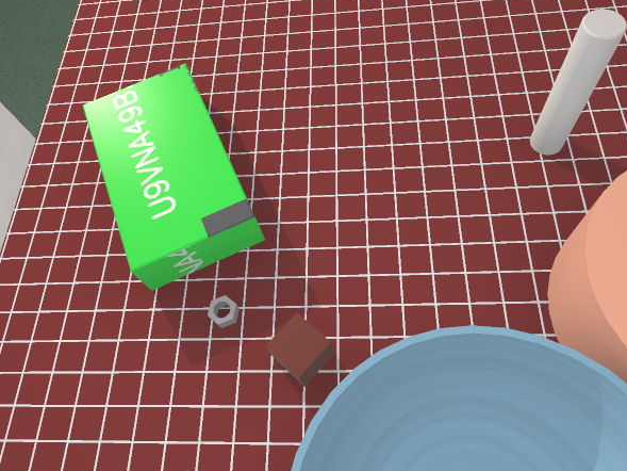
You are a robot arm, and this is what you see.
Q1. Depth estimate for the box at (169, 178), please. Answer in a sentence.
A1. The box at (169, 178) has a depth from the camera of 26.0 cm.

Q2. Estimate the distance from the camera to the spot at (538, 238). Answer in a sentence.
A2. The camera's distance to the spot at (538, 238) comes out to 25.3 cm.

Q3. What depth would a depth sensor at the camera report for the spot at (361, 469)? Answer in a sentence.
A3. The camera's distance to the spot at (361, 469) comes out to 20.4 cm.

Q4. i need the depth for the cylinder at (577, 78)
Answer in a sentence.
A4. In this image, the depth of the cylinder at (577, 78) is roughly 22.3 cm.

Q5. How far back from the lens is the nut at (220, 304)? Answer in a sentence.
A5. The nut at (220, 304) sits 25.1 cm from the camera.

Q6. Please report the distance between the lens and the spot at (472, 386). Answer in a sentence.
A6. The image puts the spot at (472, 386) at a depth of 21.0 cm.

